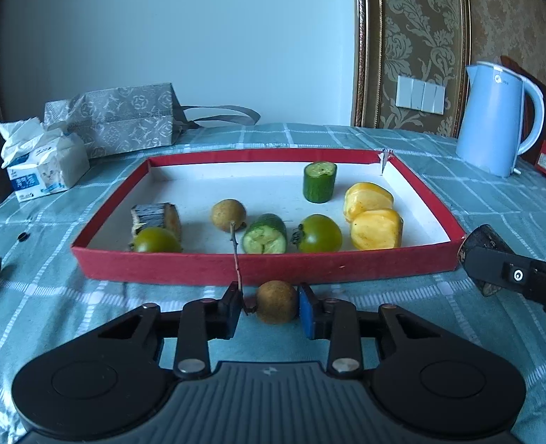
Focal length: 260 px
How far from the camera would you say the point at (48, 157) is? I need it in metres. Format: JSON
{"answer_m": 0.274}
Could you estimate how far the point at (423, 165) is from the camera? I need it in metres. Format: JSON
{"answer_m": 0.384}
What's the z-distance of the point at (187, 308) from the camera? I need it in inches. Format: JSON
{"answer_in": 3.5}
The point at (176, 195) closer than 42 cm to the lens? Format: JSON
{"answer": true}
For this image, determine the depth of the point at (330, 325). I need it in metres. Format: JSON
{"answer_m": 0.094}
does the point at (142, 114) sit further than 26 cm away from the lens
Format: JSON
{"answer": true}
